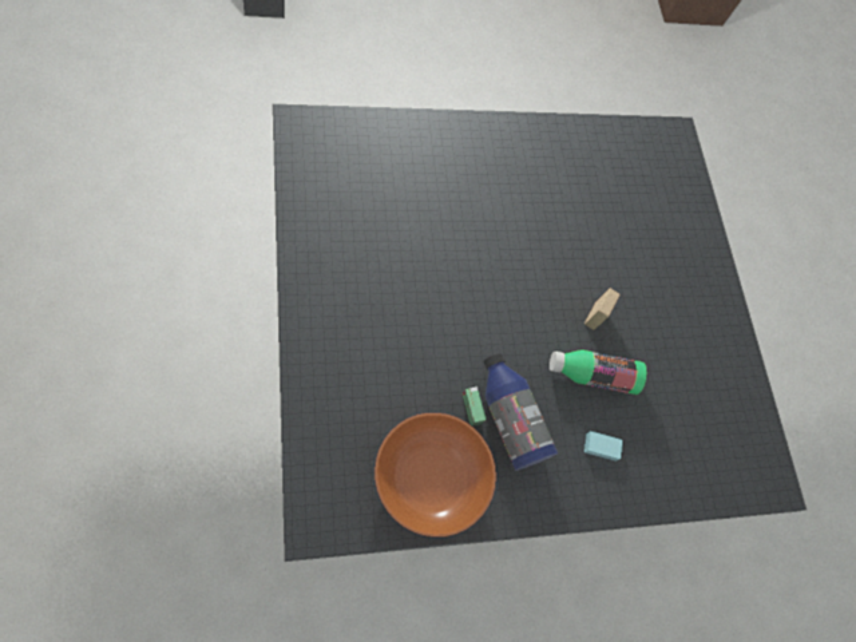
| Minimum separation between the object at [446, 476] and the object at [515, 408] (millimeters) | 31 millimetres |
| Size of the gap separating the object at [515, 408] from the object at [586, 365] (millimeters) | 53 millimetres |
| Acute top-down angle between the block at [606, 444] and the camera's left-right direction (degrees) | 13° |
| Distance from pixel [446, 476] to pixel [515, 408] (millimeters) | 139 millimetres |
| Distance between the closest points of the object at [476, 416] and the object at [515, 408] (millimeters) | 8 millimetres |
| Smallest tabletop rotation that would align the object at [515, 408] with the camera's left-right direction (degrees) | 69° |
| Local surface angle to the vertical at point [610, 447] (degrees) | 89° |
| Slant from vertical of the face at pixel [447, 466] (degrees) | 89° |
